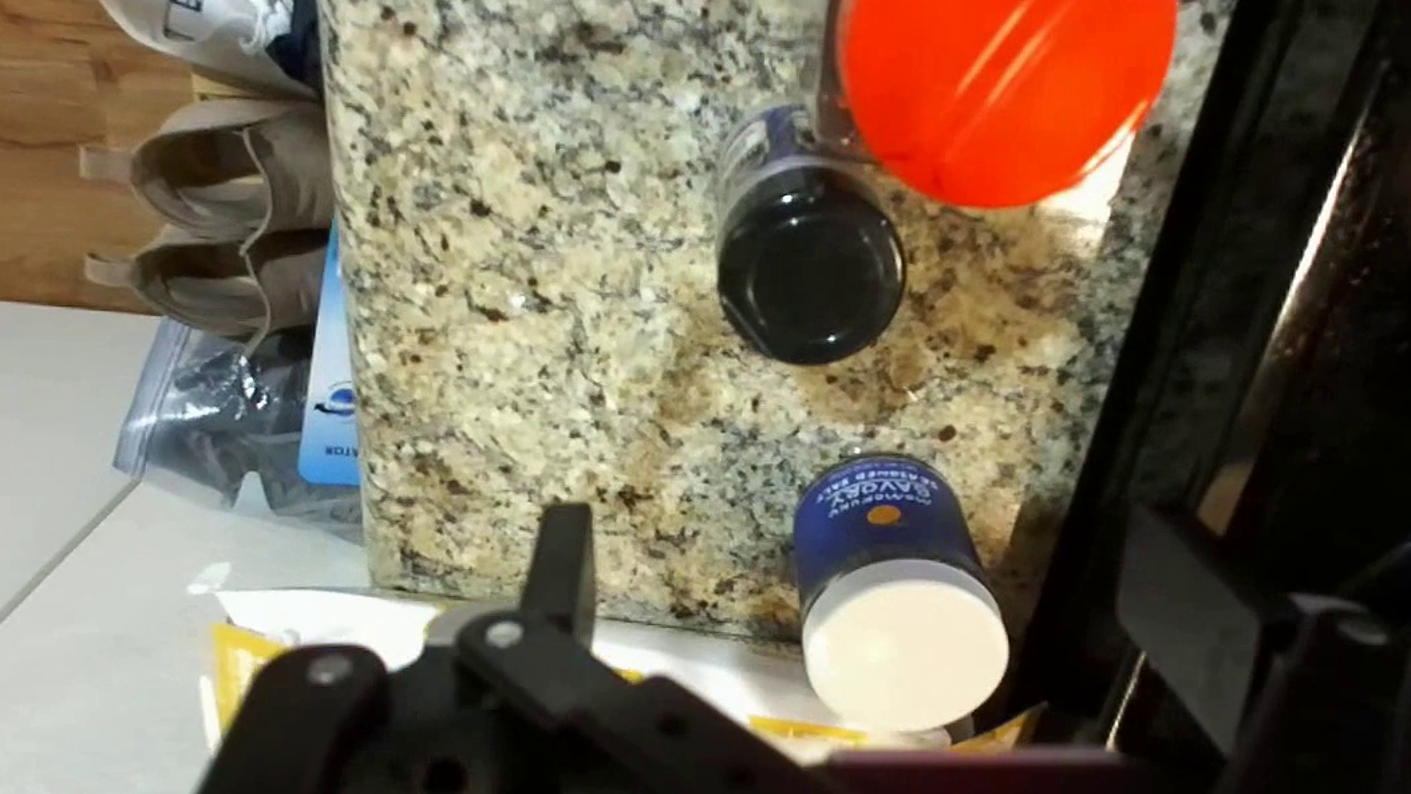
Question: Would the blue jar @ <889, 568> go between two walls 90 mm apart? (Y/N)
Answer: Y

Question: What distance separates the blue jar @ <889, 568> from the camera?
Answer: 0.313 m

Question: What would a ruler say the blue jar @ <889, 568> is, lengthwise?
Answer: 0.097 m

